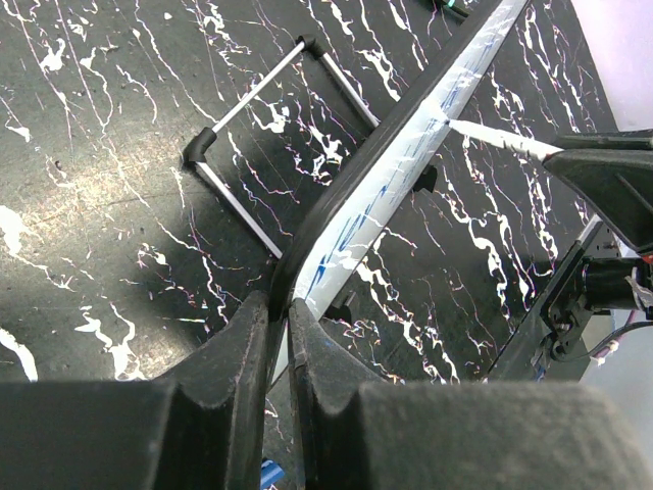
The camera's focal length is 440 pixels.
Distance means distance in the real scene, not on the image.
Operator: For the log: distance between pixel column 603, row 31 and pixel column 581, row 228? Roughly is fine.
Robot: roughly 29cm
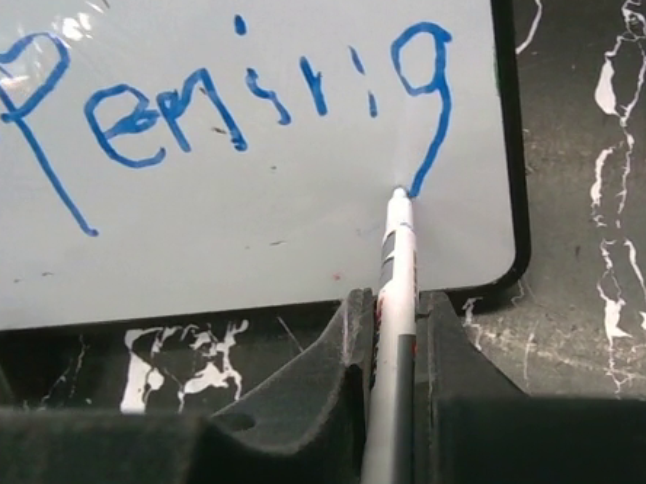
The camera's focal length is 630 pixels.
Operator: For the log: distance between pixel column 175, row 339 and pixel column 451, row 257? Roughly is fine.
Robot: roughly 13cm
